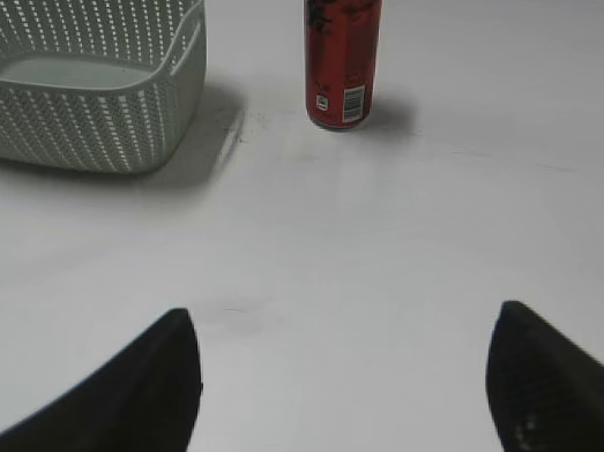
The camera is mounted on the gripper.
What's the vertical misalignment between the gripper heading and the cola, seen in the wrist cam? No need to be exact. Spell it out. Up by twenty-six millimetres.
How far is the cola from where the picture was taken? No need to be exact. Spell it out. Four hundred four millimetres.
